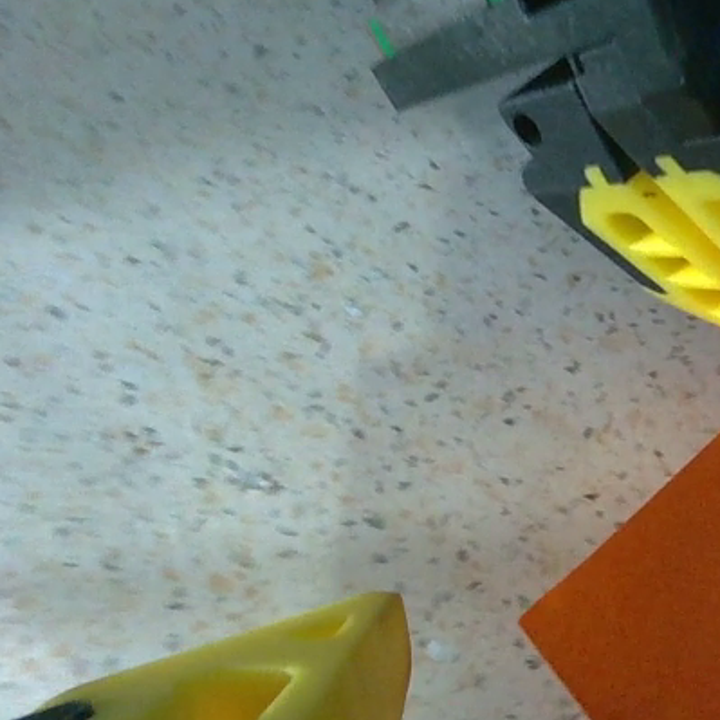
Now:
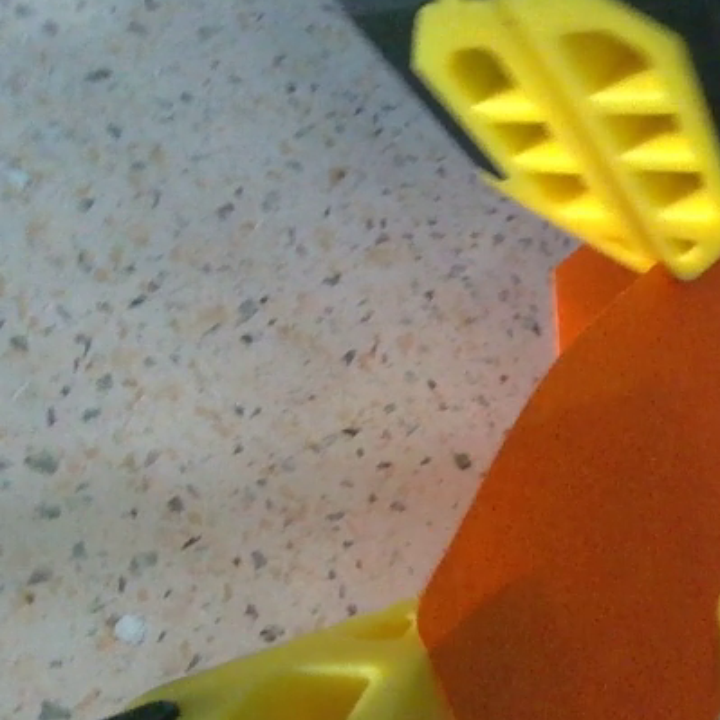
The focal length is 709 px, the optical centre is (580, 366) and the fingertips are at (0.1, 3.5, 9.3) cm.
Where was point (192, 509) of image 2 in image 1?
[474, 559]
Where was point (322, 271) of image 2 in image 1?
[564, 362]
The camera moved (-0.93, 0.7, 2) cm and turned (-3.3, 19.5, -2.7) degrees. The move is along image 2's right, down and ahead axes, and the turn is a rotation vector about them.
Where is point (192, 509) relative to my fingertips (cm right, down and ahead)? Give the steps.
Match in image 1: (474, 559)
Lens distortion: small
Corrected for the turn = (474, 559) rotated by (3.3, -19.5, 2.7) degrees = (197, 524)
Parallax in y = 524 - 509 = 15 px
Pixels from centre = 524 - 366 = 158 px
Depth = (focal length * move down - pixels from centre * move ahead) / parallax = (709 * 0.7 - 158 * 2) / 15 = (496.3 - 316) / 15 = 180.3 / 15 = 12.0 cm
Right of the camera = (x - centre x) * depth / focal length = (192 - 580) * 12.0 / 709 = -6.6 cm
Down from the camera = (y - centre y) * depth / focal length = (509 - 366) * 12.0 / 709 = 2.4 cm
Offset = (right, down, depth) - fingertips = (-6.6, 2.4, 12.0) - (0.1, 3.5, 9.3) = (-6.7, -1.1, 2.7) cm
Would the fingertips close on that exact spot? no
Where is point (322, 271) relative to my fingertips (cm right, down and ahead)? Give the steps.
Match in image 1: (564, 362)
Lens distortion: small
Corrected for the turn = (564, 362) rotated by (3.3, -19.5, 2.7) degrees = (312, 312)
Parallax in y = 312 - 271 = 41 px
Pixels from centre = 312 - 366 = -54 px
Depth = (focal length * move down - pixels from centre * move ahead) / parallax = (709 * 0.7 - (-54) * 2) / 41 = (496.3 - (-108)) / 41 = 604.3 / 41 = 14.7 cm
Right of the camera = (x - centre x) * depth / focal length = (322 - 580) * 14.7 / 709 = -5.3 cm
Down from the camera = (y - centre y) * depth / focal length = (271 - 366) * 14.7 / 709 = -2.0 cm
Offset = (right, down, depth) - fingertips = (-5.3, -2.0, 14.7) - (0.1, 3.5, 9.3) = (-5.4, -5.5, 5.4) cm
Would the fingertips close on that exact spot? no
